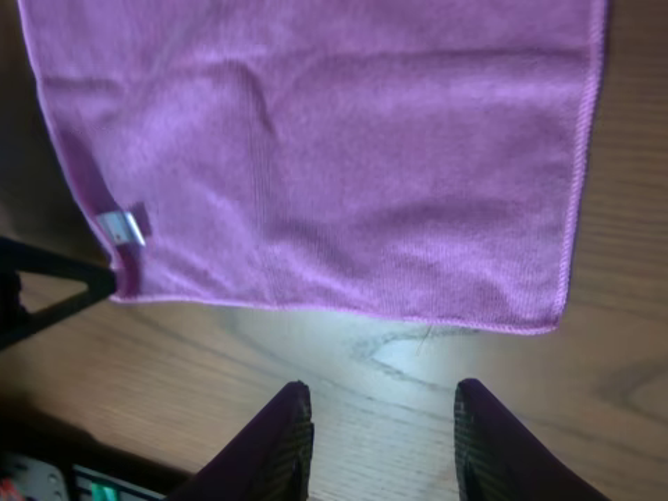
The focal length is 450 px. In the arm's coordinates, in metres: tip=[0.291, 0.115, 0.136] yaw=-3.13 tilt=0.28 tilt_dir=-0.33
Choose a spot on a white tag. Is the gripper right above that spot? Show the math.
White tag: pixel (117, 221)
Spot straight below the gripper: (456, 224)
Error right in the image ~ -0.213 m
Error up in the image ~ -0.015 m
Image right, in the arm's axes = (cos(yaw), sin(yaw)) = (cos(-3.13), sin(-3.13)) = (-1.000, -0.012)
Image up, in the arm's axes = (-sin(yaw), cos(yaw)) = (0.012, -1.000)
Move = error right * image right + error up * image up = -0.213 * (-1.000, -0.012) + (-0.015) * (0.012, -1.000) = (0.213, 0.018) m
Goal = tip + move = (0.291, 0.115) + (0.213, 0.018) = (0.504, 0.133) m
Distance to move = sqrt(0.213**2 + 0.018**2) = 0.214 m
Lined up (within 0.02 m)? 0.214 >= 0.02, so no
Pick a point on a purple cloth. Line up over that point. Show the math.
Purple cloth: pixel (333, 141)
Spot straight below the gripper: (456, 224)
Error right in the image ~ -0.066 m
Error up in the image ~ 0.040 m
Image right, in the arm's axes = (cos(yaw), sin(yaw)) = (cos(-3.13), sin(-3.13)) = (-1.000, -0.012)
Image up, in the arm's axes = (-sin(yaw), cos(yaw)) = (0.012, -1.000)
Move = error right * image right + error up * image up = -0.066 * (-1.000, -0.012) + 0.040 * (0.012, -1.000) = (0.066, -0.039) m
Goal = tip + move = (0.291, 0.115) + (0.066, -0.039) = (0.357, 0.076) m
Distance to move = sqrt(0.066**2 + (-0.039)**2) = 0.077 m
Lined up before the move (within 0.02 m)? 0.077 >= 0.02, so no
